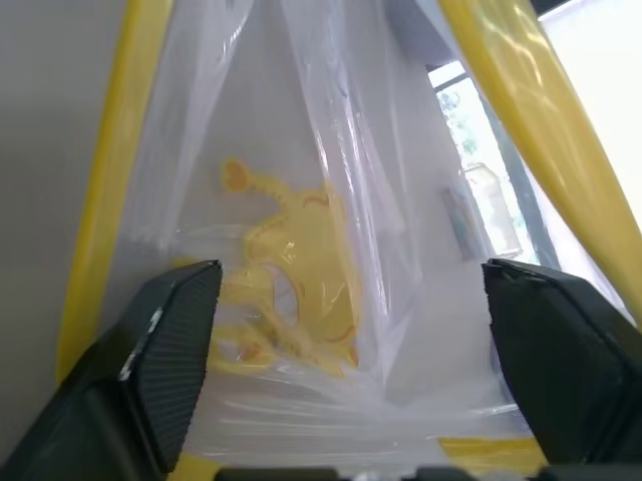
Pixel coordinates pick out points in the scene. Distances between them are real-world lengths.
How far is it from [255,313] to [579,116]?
0.336ft

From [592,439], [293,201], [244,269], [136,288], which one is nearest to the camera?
[592,439]

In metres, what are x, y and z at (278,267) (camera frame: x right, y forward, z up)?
(-0.014, 0.142, -0.009)

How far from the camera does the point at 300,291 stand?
14.8 centimetres

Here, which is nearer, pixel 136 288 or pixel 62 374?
pixel 62 374

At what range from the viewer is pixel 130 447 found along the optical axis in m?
0.06

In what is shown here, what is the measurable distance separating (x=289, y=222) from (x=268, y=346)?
0.05 metres

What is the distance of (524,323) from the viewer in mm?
82

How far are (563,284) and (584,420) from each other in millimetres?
23

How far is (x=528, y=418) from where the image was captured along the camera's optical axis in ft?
0.26

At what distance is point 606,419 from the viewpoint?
62 millimetres

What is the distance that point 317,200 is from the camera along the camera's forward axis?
173 millimetres

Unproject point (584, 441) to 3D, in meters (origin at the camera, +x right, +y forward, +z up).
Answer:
(0.045, 0.065, -0.033)

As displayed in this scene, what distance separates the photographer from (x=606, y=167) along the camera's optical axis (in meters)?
0.09

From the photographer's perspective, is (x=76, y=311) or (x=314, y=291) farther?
(x=314, y=291)

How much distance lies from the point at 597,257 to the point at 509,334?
0.03 m

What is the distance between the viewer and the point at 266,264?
137 mm

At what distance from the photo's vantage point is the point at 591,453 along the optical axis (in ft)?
0.21

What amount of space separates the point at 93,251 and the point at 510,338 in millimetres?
91

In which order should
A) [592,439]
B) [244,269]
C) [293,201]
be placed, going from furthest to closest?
1. [293,201]
2. [244,269]
3. [592,439]

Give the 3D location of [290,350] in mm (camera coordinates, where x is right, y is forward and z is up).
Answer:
(-9, 133, -36)

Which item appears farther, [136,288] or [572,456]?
[136,288]
